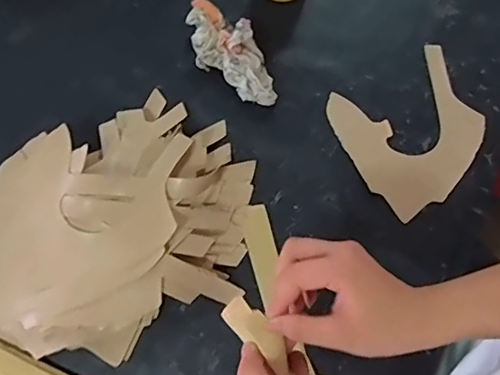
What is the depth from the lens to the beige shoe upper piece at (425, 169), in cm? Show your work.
Opposite edges: (331, 92), (411, 220)
Real size across the view ~ 16.7 cm
Apparent size = sqrt((411 - 331)**2 + (220 - 92)**2) = 151 px
Focal length ~ 510 px
Depth = focal length * real size / apparent size = 510 * 16.7 / 151 = 56.4 cm
